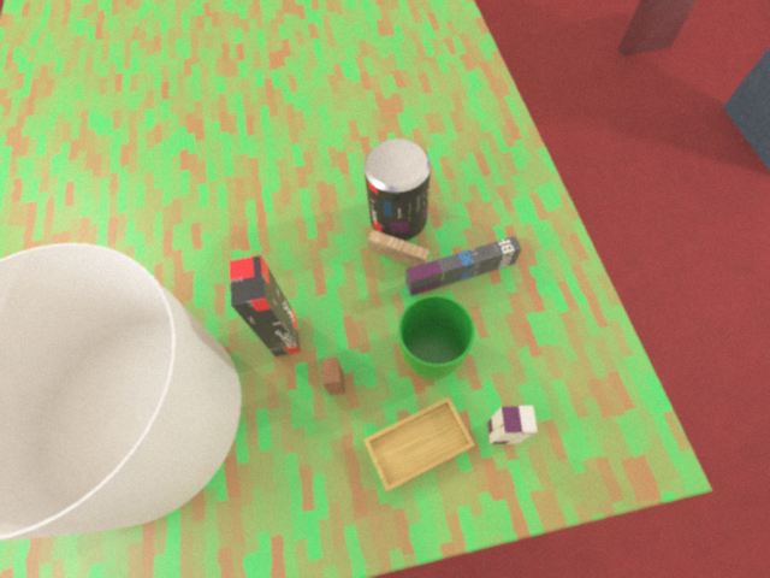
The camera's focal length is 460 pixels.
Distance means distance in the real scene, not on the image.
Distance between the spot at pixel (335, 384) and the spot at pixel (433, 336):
5 inches
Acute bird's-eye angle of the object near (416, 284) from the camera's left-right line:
18°
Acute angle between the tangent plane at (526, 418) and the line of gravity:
90°
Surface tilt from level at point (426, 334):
1°
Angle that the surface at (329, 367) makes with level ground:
0°
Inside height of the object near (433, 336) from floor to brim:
3 inches
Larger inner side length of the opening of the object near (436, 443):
4 inches
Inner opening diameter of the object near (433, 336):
3 inches
